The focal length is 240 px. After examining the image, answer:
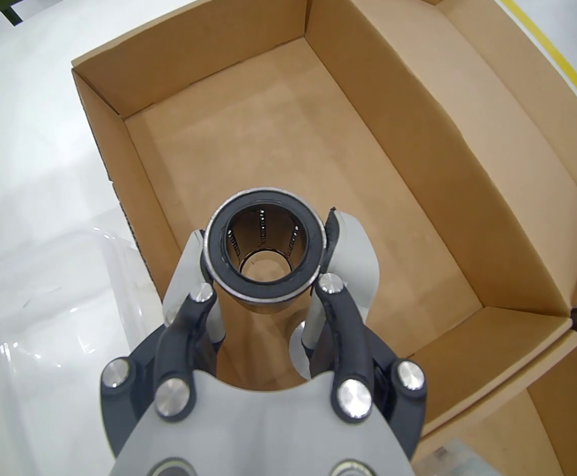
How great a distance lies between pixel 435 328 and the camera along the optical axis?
19.5 cm

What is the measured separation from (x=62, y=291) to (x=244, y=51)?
0.892 feet

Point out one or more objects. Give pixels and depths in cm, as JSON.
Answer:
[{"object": "open brown cardboard box", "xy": [273, 139], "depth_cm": 21.4}, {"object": "black-rimmed cylindrical metal bearing", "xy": [265, 287], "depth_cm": 9.9}]

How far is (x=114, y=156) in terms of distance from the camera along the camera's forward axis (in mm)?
158

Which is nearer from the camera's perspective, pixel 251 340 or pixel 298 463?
pixel 298 463

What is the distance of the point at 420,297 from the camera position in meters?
0.20

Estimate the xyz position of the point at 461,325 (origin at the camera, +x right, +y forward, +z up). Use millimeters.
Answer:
(136, 194, -69)

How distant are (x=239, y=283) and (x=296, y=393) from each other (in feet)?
0.16

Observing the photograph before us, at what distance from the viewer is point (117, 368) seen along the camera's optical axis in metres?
0.07

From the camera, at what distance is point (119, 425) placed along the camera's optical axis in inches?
2.21

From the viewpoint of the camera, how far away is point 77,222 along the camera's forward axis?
0.667 feet

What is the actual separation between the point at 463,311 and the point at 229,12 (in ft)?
1.00

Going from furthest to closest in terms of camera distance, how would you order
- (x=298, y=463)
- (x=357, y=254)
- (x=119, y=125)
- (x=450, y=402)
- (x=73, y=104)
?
(x=73, y=104) > (x=119, y=125) > (x=450, y=402) > (x=357, y=254) > (x=298, y=463)

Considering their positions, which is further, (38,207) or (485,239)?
(38,207)

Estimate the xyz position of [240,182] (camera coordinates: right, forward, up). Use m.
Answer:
(-0.043, 0.207, 0.049)

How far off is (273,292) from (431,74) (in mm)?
187

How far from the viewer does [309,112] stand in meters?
0.22

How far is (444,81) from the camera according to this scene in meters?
0.17
